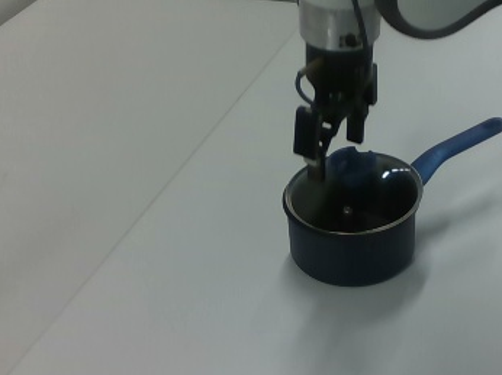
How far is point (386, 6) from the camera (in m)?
0.806
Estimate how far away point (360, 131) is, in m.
1.070
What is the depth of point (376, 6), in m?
0.905
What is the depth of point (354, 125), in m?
1.071
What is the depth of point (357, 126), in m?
1.069
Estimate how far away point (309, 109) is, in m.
0.955
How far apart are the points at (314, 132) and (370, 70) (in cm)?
9.3
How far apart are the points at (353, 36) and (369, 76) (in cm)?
7.1
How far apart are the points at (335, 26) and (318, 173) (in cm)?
18.4
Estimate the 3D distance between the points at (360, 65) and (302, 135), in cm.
9.8
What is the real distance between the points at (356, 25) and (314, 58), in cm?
6.5
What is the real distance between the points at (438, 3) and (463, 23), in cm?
4.1
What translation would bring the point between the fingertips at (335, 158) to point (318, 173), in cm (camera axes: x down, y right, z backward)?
1.9, -2.2, 4.4
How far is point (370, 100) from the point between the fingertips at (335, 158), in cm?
8.1
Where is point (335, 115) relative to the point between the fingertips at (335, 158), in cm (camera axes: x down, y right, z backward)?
-4.4, -0.3, 7.3
